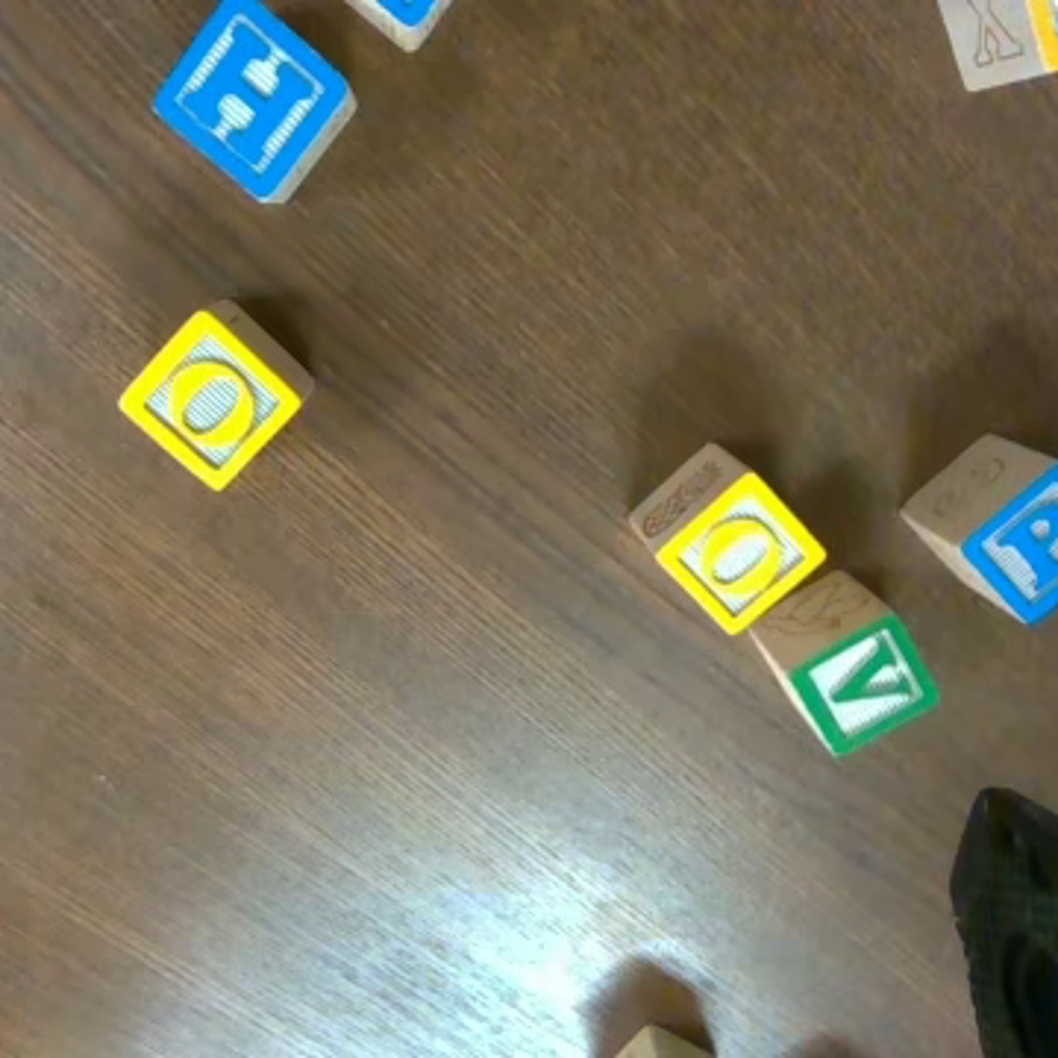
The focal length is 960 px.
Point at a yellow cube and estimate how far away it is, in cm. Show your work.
Location: (724, 533)
Edge pixels: (671, 476), (779, 597)
Apparent size = √((779 − 671)² + (597 − 476)²) = 162 px
True size ≈ 4.0 cm
Depth = focal length × true size / apparent size = 960 × 4.0 / 162 = 23.7 cm
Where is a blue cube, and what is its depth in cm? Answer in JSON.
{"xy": [254, 98], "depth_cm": 19.4}
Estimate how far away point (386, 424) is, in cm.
24.5
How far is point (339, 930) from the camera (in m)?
0.294
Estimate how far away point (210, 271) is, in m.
0.233
